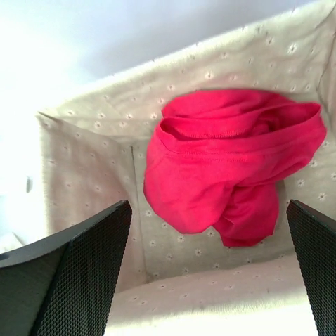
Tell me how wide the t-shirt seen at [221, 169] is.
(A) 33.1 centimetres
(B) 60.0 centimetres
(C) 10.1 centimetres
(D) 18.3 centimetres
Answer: (D) 18.3 centimetres
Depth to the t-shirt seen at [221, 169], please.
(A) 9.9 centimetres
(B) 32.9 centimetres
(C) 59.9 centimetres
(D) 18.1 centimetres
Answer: (B) 32.9 centimetres
